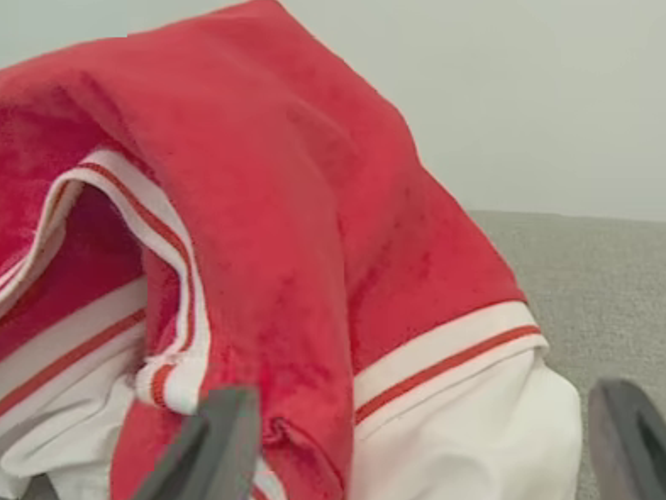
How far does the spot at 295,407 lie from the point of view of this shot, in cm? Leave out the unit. 18.9
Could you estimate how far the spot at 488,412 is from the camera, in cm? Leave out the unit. 22.9
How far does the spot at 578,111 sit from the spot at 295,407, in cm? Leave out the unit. 50.7
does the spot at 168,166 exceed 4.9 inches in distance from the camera yep
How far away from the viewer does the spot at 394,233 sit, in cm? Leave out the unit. 27.0
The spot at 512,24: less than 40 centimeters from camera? nope
